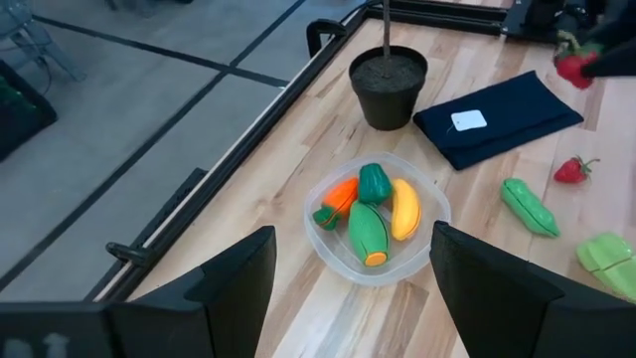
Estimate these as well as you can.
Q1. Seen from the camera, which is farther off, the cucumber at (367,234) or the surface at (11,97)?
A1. The surface at (11,97)

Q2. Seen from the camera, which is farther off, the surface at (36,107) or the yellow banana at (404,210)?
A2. The surface at (36,107)

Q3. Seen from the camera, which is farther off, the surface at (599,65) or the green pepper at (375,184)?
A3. The green pepper at (375,184)

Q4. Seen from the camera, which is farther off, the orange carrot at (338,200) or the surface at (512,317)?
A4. The orange carrot at (338,200)

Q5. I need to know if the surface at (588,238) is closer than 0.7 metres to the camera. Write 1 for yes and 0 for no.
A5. 1

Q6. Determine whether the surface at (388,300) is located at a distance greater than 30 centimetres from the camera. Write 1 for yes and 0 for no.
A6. 1

